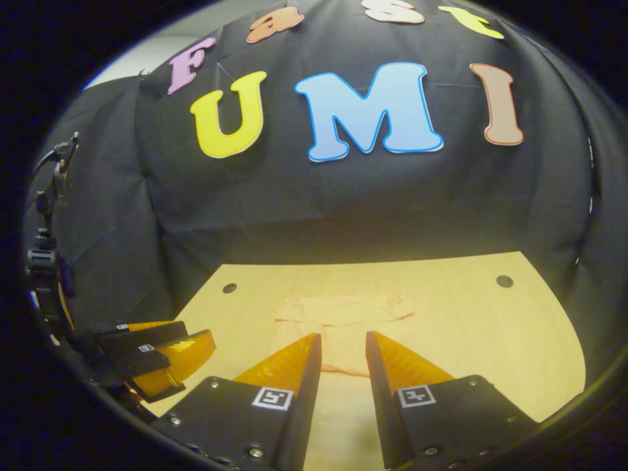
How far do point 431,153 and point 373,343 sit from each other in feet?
1.871

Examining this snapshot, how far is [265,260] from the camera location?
0.801 metres

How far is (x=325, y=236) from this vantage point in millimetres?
690

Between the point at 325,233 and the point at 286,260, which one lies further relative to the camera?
the point at 286,260

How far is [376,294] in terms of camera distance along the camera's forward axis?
0.604m

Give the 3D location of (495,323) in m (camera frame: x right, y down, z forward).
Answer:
(0.456, 0.258, 0.355)

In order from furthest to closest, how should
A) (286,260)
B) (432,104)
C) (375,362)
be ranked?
(286,260) → (432,104) → (375,362)

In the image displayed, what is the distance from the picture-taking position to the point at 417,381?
0.225ft

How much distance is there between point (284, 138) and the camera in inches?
23.07

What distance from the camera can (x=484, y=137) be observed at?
0.405 metres

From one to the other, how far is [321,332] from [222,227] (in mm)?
550

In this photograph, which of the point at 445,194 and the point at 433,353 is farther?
the point at 445,194

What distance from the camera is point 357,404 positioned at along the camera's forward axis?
286 mm

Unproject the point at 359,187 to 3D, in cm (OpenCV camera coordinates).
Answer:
(12.8, -15.7, 58.7)

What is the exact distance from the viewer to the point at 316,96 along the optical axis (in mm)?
498

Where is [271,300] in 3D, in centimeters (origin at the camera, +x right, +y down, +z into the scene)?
(-14.6, 24.2, 67.5)

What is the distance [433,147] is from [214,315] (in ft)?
2.957

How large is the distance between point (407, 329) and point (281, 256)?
0.511 meters

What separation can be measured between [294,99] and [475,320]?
880 millimetres

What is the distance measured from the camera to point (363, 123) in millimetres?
502

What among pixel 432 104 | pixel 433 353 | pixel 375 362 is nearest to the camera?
pixel 375 362

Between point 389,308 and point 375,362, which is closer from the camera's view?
point 375,362

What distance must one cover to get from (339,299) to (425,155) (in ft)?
1.765
